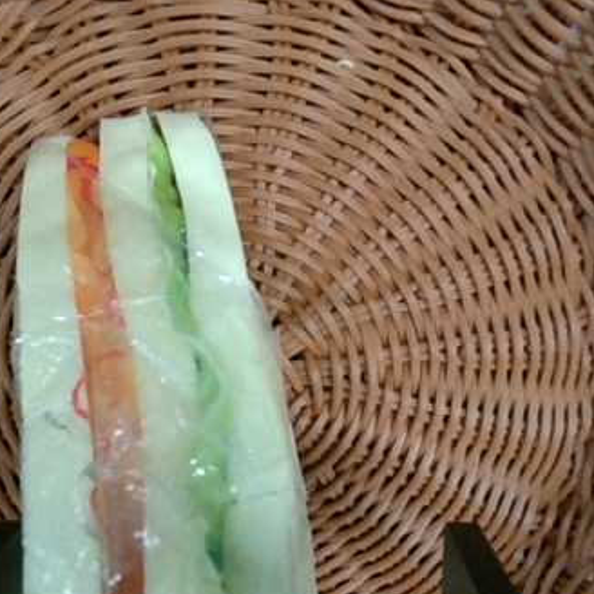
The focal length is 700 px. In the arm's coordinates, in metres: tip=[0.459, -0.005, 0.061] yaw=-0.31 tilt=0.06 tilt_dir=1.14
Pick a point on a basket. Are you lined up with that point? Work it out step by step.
Basket: at (535, 216)
Spot straight below the gripper: (244, 536)
Gap right in the image ~ 0.081 m
Gap up in the image ~ 0.074 m
Image right, in the arm's axes = (cos(yaw), sin(yaw)) = (cos(-0.31), sin(-0.31)) = (0.952, -0.305)
Image up, in the arm's axes = (-sin(yaw), cos(yaw)) = (0.305, 0.952)
Move = gap right * image right + gap up * image up = 0.081 * (0.952, -0.305) + 0.074 * (0.305, 0.952) = (0.100, 0.046) m
Goal = tip + move = (0.459, -0.005) + (0.100, 0.046) = (0.559, 0.041) m
Length of the move = sqrt(0.100**2 + 0.046**2) = 0.110 m
Lined up (within 0.02 m)? 0.110 >= 0.02, so no
